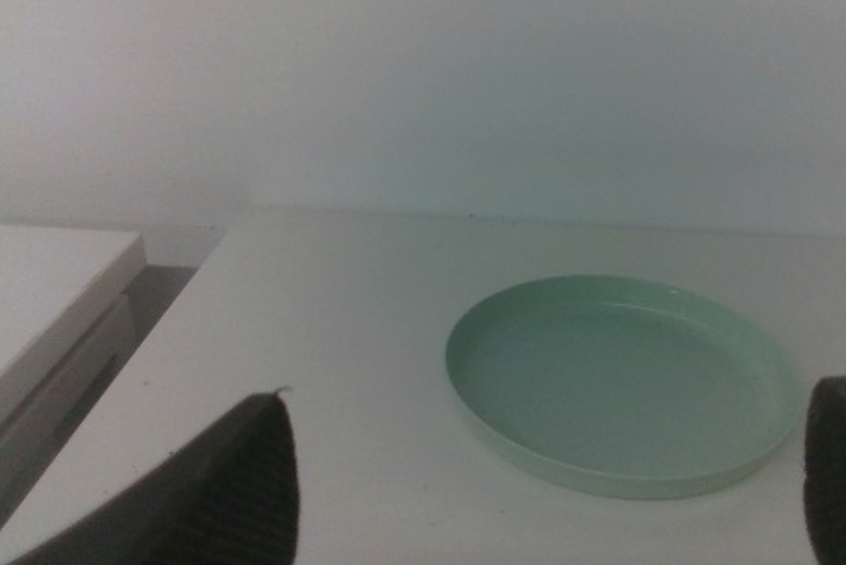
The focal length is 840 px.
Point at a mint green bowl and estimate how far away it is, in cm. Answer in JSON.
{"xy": [628, 389], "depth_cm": 46.1}
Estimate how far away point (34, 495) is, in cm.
36.9
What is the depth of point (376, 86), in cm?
61.5
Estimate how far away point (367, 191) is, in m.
0.652
